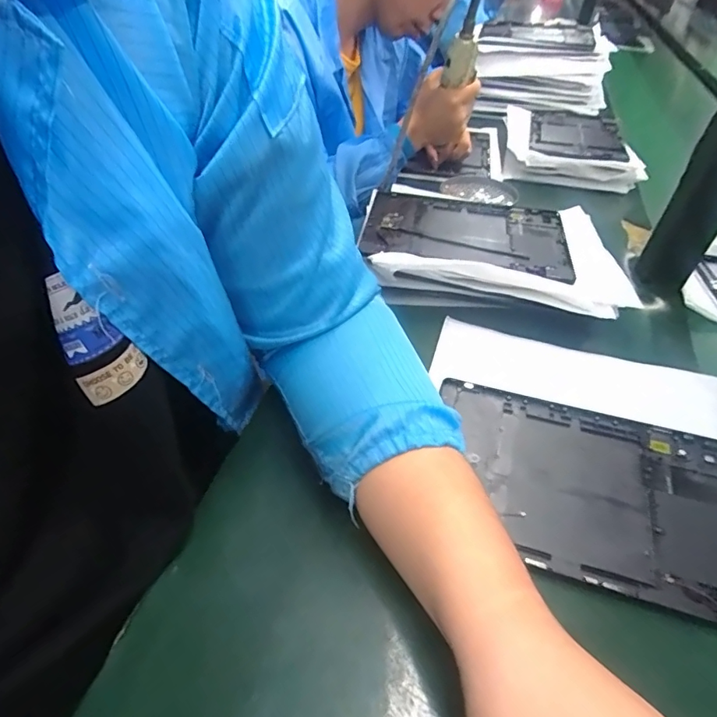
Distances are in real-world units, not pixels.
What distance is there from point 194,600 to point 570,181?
0.781 meters

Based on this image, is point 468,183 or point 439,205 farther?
point 468,183

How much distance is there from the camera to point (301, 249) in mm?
320

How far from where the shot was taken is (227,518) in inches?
13.75

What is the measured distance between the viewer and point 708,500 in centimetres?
36.0

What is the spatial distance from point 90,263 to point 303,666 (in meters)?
0.249

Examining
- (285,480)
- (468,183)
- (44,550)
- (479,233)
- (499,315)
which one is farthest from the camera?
(468,183)

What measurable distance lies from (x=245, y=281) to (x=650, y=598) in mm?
334

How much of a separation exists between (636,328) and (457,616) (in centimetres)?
38.8

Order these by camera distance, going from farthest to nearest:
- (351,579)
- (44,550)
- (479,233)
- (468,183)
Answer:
1. (468,183)
2. (479,233)
3. (351,579)
4. (44,550)

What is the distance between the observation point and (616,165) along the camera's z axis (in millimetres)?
742

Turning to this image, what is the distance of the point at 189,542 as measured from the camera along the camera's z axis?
331mm

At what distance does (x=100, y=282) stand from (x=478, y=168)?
0.740 m

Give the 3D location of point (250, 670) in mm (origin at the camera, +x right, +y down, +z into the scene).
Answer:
(-63, 182, 279)

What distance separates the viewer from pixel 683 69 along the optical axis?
1838 millimetres

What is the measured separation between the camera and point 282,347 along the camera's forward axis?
0.381 meters

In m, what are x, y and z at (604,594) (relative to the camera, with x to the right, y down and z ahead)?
(0.159, 0.153, 0.310)

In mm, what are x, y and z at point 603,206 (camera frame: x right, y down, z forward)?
(380, -236, 741)

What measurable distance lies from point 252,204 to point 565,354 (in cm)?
35.5

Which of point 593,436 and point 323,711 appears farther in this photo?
point 593,436

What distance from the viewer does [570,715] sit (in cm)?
19.8

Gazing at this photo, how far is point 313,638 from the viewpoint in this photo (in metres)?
0.290

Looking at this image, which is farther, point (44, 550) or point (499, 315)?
point (499, 315)
